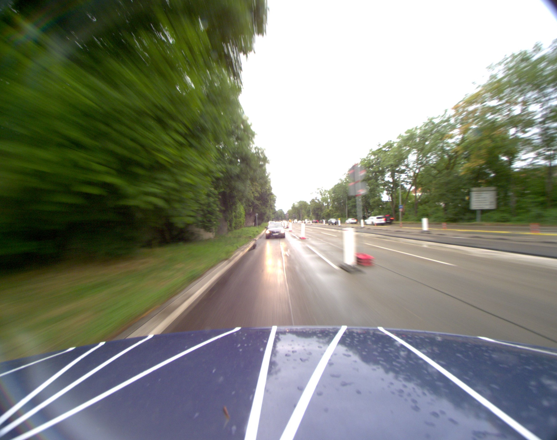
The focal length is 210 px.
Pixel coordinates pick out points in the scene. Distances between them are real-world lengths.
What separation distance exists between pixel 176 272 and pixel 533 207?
32870mm

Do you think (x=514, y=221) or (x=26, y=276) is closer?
(x=26, y=276)

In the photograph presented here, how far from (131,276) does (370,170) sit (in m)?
49.3

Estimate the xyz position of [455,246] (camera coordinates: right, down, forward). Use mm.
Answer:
(9236, 1395, 10920)

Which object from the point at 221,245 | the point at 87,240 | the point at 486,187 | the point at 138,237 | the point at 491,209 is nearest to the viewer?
the point at 87,240

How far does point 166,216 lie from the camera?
5141mm

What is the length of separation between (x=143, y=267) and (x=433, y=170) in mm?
43202

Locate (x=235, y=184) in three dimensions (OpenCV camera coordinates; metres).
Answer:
(-2.97, -2.40, 13.94)

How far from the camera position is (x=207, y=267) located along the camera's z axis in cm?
663

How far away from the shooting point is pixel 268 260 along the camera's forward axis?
8741mm

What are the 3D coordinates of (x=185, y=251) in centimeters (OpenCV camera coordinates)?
(-390, 134, 854)

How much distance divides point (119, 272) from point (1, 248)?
2037 millimetres

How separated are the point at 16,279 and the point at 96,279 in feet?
6.51

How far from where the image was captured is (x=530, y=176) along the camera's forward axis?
73.7 ft

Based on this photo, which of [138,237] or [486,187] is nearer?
[138,237]

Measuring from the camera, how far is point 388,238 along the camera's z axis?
1678 cm

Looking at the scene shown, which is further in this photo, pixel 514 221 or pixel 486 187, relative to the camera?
pixel 486 187

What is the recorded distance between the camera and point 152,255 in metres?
7.97

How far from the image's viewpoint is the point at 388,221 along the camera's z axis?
127 ft

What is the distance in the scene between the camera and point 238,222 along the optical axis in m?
28.7

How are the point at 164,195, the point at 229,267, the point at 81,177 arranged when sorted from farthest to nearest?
1. the point at 229,267
2. the point at 164,195
3. the point at 81,177

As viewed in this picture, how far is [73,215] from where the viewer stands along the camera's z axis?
438cm

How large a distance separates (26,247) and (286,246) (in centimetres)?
1098
